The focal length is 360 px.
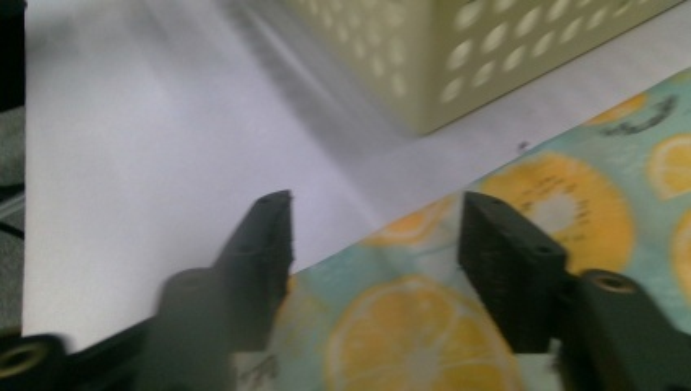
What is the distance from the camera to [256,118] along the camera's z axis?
0.550 feet

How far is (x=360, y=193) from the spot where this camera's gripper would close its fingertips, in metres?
0.026

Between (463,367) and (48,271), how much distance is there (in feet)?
0.508

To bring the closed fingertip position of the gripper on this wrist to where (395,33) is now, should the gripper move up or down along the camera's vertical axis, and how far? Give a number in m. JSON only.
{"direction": "up", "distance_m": 0.061}

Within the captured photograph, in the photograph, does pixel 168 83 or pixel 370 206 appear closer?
pixel 370 206

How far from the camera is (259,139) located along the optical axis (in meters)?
0.159

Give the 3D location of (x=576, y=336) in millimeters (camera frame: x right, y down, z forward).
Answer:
(39, 24, 60)

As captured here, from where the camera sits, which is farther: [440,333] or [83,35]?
[83,35]

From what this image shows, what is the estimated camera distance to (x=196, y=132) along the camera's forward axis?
16.7 centimetres

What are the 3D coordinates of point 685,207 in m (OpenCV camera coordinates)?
(0.111, 0.004, 0.115)

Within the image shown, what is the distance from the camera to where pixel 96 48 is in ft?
0.729

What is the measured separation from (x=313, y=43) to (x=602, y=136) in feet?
0.471

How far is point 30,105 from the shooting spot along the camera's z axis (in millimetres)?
200

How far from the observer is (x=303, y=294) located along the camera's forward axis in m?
0.118

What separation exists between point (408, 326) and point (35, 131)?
0.212m

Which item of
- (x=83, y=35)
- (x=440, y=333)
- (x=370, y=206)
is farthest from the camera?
(x=83, y=35)

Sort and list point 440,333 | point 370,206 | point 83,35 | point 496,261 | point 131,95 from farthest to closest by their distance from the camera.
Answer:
point 83,35
point 131,95
point 370,206
point 440,333
point 496,261

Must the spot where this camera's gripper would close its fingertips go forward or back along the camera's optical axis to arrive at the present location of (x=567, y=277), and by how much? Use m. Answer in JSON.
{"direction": "back", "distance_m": 0.046}

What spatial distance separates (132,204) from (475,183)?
0.140m

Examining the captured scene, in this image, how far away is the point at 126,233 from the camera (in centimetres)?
14.1

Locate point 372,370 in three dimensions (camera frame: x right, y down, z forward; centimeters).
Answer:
(0.8, 5.1, 10.2)

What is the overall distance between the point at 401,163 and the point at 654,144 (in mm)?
93

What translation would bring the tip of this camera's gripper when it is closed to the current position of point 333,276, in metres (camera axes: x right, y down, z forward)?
(-0.013, 0.021, 0.008)

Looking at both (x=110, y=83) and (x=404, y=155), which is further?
(x=110, y=83)

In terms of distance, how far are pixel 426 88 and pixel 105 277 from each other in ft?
0.449

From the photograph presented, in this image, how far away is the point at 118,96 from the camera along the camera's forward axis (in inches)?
7.53

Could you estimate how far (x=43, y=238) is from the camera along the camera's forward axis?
0.146 metres
